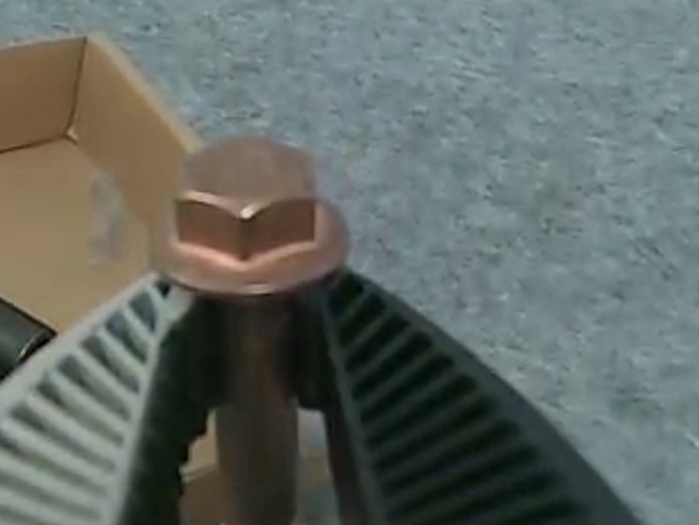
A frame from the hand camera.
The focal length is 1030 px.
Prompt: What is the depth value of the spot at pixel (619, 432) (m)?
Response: 0.334m

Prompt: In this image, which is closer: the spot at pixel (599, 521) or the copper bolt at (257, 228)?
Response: The spot at pixel (599, 521)

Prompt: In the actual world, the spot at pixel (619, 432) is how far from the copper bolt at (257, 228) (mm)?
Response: 252mm

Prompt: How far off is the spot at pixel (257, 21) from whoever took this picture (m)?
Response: 0.481m

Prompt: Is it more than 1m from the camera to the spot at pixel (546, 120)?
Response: No

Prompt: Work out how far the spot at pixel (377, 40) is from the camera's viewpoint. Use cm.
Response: 49.0cm

